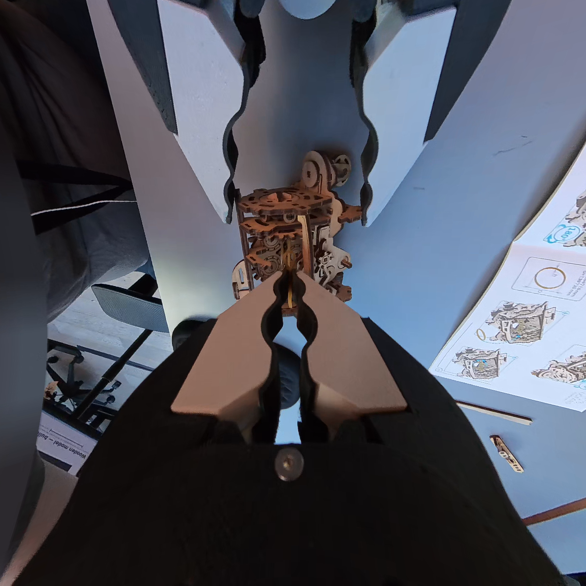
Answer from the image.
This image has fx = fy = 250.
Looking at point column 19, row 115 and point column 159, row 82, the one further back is point column 19, row 115.
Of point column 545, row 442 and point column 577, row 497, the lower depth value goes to point column 545, row 442.
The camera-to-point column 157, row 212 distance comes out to 234 mm.
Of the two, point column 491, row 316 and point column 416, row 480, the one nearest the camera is point column 416, row 480.
